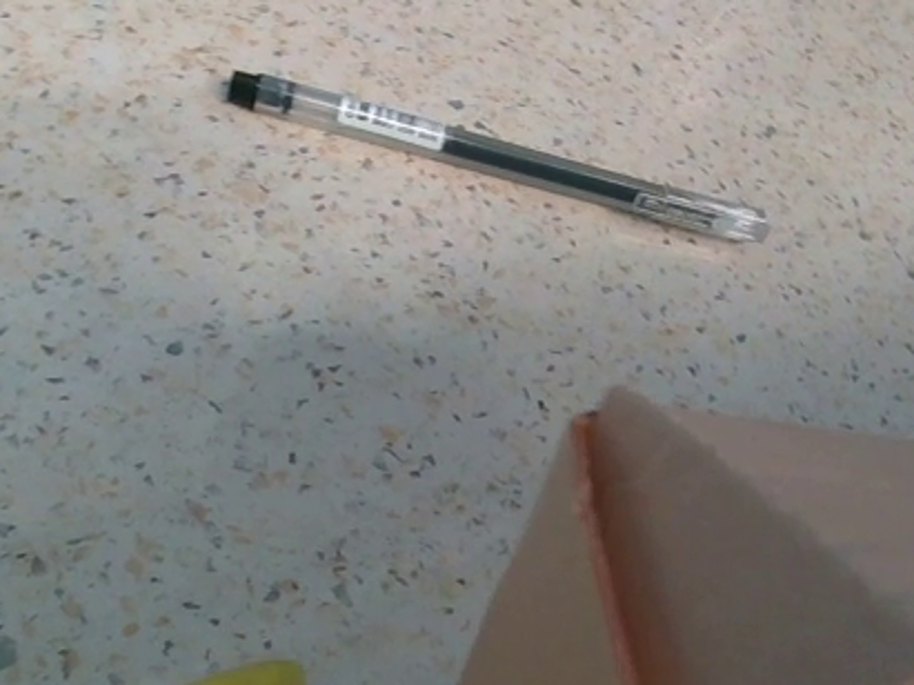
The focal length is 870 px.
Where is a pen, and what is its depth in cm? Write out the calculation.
Pixel: (723, 219)
Endpoints: (229, 83), (765, 231)
Apparent span = sqrt((765 - 229)**2 + (231 - 83)**2) = 556 px
Real span ~ 14.3 cm
Depth = focal length * real span / apparent span = 870 * 14.3 / 556 = 22.4 cm
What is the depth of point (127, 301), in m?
0.170
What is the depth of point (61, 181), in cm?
18.0
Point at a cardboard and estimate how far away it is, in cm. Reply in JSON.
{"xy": [739, 601], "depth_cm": 5.5}
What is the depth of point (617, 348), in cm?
20.3
